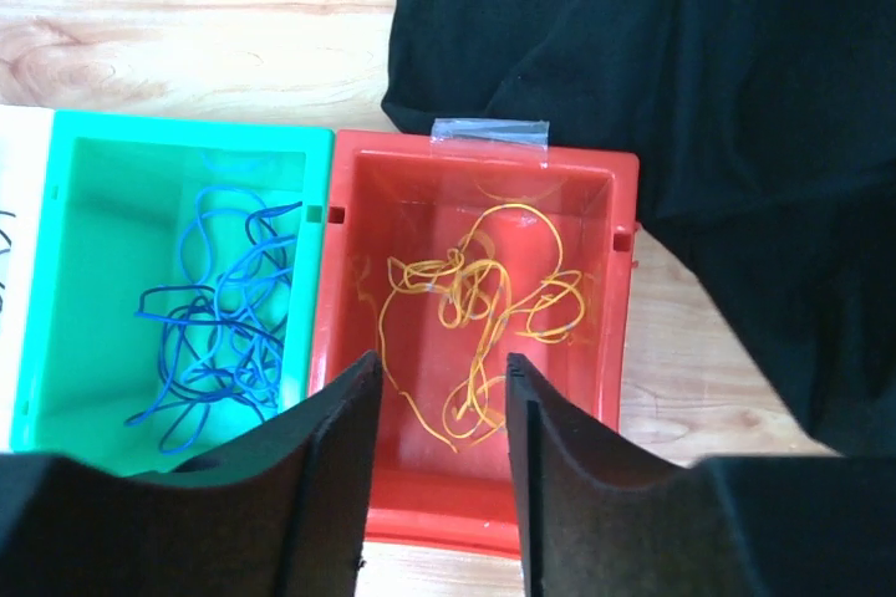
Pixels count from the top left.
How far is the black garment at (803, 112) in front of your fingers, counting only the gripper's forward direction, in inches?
3.8
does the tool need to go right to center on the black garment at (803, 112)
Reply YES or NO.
YES
